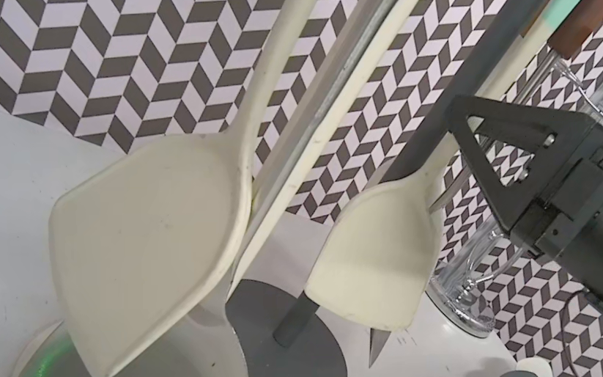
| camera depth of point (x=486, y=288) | 87.1 centimetres |
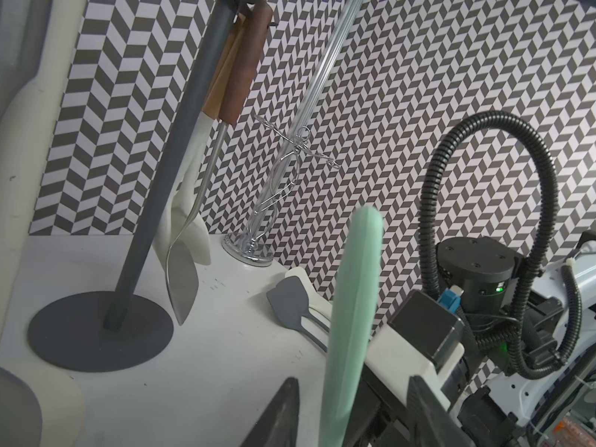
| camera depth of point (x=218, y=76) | 29.4 centimetres |
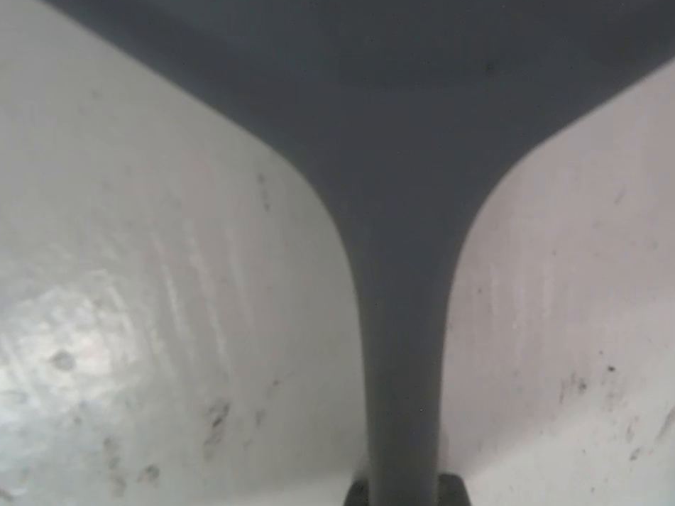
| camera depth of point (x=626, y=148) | 7.1 centimetres |
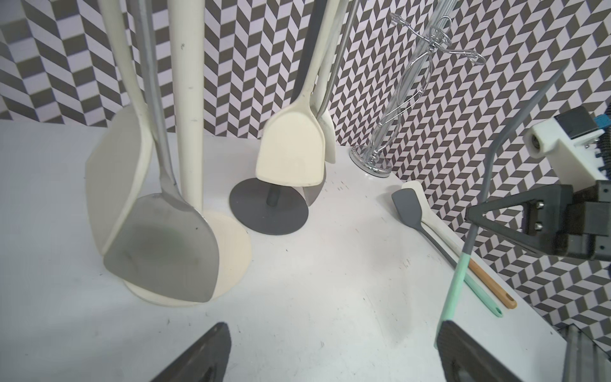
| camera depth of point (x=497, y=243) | 59.3 centimetres |
